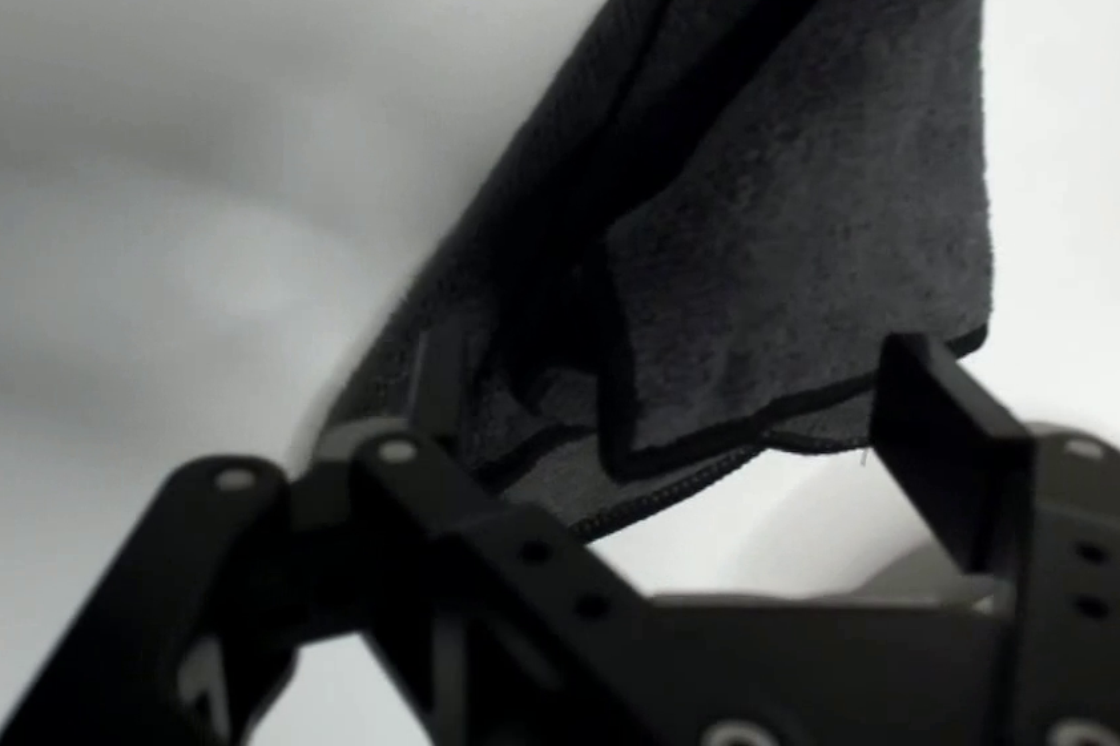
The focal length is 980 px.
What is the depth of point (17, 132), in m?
0.196
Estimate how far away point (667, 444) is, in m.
0.191
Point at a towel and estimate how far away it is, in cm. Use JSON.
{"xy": [722, 222], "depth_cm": 18.9}
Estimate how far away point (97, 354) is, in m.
0.210
